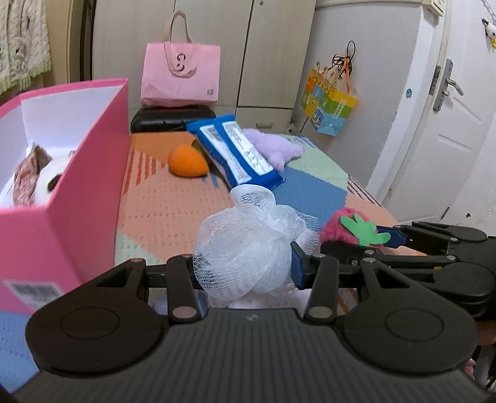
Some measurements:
If the orange ball started tipping sideways toward the pink fluffy strawberry toy, which side of the orange ball, right or left as the camera sees it, would need a brace?
Answer:
right
If the pink box at [77, 192] were pushed to the left in the image, would it end up nearer the photo's centre?
Answer:
no
A robot ignoring depth compares the image sizes of the pink fluffy strawberry toy and the orange ball. Would it underestimate or overestimate the true size of the pink fluffy strawberry toy relative to the orange ball?
Answer:
overestimate
Suppose the picture is shown in a mirror. Does the pink fluffy strawberry toy then appear on the left?
Answer:
yes
If the orange ball and the pink fluffy strawberry toy were slid sideways until both sat on one line of sight from the camera, which would be hidden behind the other, the orange ball or the pink fluffy strawberry toy?
Answer:
the orange ball
If a divider is placed between the purple plush and the orange ball, on which side of it in the image does the purple plush end up, left or right?
Answer:
right
